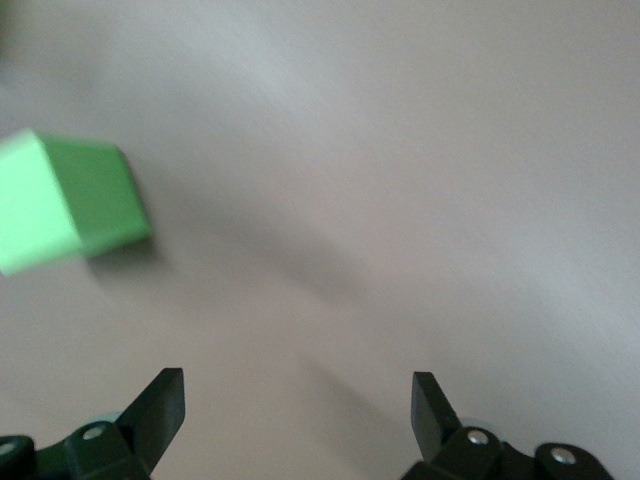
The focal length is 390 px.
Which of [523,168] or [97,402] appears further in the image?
[97,402]

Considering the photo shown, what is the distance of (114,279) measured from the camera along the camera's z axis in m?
0.272

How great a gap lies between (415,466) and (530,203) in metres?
0.187

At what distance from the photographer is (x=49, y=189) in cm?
19.8

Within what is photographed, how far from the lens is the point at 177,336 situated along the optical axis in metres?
0.269

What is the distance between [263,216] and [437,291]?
0.119 metres

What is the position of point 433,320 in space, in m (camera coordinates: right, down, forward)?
(0.069, 0.047, 0.241)

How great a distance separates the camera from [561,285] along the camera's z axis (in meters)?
0.228

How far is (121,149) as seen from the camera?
26.0cm

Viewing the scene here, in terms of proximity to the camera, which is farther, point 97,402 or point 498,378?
point 97,402

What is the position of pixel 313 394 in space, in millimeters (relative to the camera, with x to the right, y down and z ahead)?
(-6, 101, 259)

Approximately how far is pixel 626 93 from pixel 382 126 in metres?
0.133

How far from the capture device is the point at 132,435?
0.371ft

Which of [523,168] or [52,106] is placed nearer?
[523,168]

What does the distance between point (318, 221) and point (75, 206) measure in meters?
0.135

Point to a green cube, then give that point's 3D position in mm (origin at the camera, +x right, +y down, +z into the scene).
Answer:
(65,200), at (-133, -23, 198)

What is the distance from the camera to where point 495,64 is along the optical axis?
8.64 inches

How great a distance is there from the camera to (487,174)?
0.227 meters
